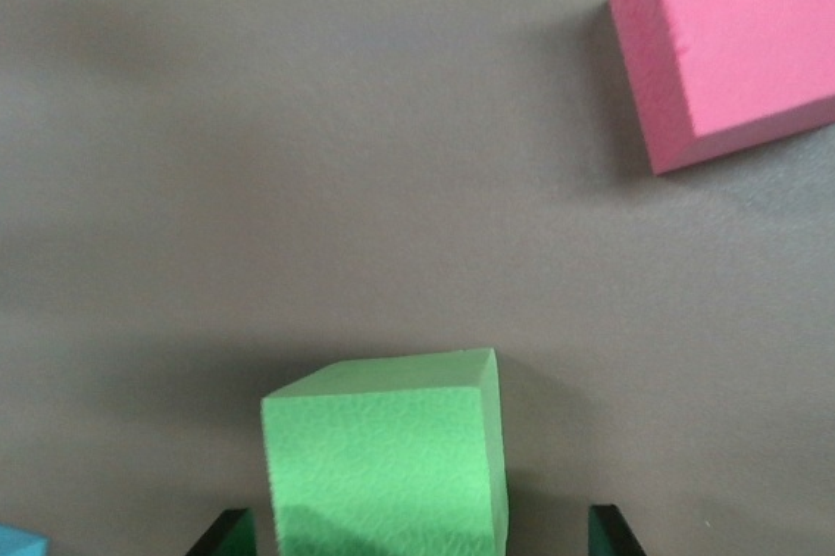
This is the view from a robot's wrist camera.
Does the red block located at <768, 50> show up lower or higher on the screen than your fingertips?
higher
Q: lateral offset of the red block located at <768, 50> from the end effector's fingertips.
right 7.8 centimeters
